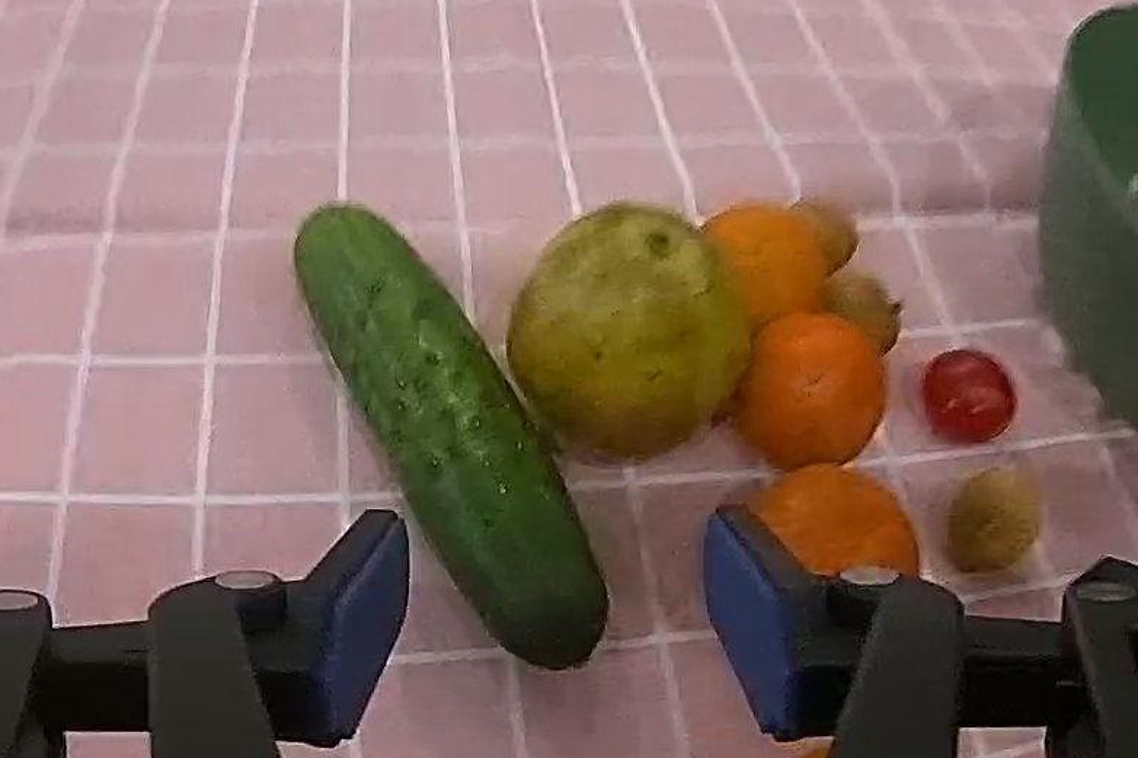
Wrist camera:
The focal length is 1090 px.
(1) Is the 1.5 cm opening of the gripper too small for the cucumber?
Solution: Yes
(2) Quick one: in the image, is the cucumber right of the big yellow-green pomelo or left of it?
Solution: Left
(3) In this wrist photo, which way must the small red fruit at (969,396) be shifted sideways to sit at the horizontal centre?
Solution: Left
